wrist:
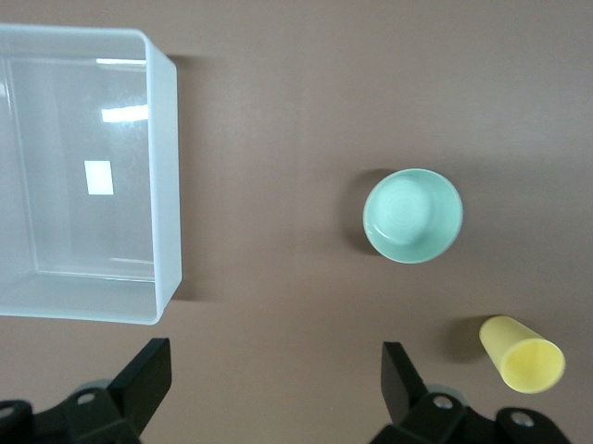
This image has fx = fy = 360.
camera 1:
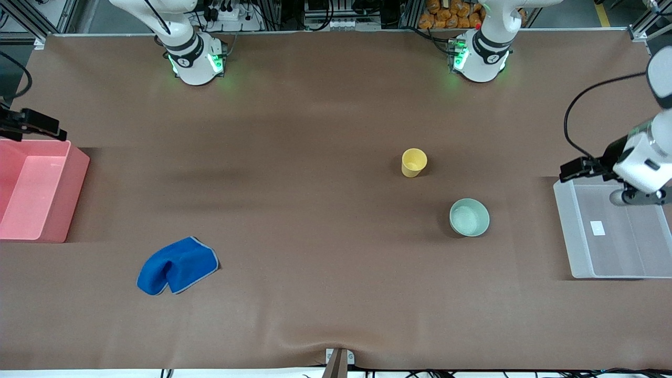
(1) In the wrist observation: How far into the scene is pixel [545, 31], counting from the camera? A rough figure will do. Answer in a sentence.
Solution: The photo places pixel [545, 31] at a depth of 43 centimetres.
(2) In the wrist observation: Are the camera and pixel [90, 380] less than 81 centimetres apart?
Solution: Yes.
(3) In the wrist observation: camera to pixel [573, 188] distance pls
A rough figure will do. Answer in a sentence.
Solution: Pixel [573, 188] is at a depth of 47 centimetres.
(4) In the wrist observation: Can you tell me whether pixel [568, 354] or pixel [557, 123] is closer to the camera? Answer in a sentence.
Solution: Measured from the camera, the closer of pixel [568, 354] and pixel [557, 123] is pixel [557, 123].
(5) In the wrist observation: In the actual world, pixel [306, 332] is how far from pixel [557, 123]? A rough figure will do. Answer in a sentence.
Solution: The actual distance between pixel [306, 332] and pixel [557, 123] is close to 44 centimetres.
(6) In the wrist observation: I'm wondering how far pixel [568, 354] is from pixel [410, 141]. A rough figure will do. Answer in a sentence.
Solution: The estimated distance from pixel [568, 354] to pixel [410, 141] is 40 centimetres.
